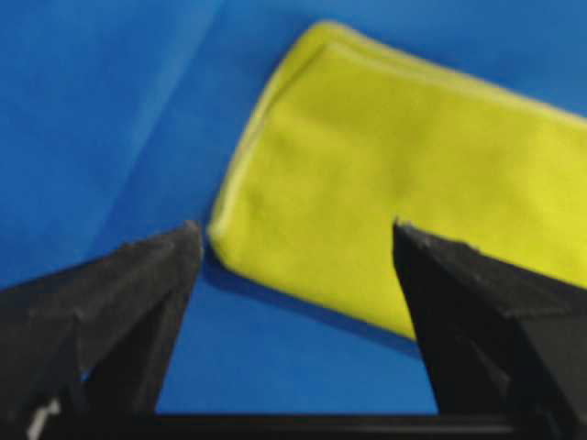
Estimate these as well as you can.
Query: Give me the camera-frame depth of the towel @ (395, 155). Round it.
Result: 29 centimetres
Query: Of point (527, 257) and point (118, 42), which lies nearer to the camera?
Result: Point (527, 257)
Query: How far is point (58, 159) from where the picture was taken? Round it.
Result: 28 centimetres
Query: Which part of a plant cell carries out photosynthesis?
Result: The chloroplast
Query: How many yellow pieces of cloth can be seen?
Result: There is one yellow piece of cloth.
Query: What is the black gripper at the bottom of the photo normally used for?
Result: It is normally used for grasping and holding objects.
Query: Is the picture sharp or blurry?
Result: The picture is rather soft and blurry.
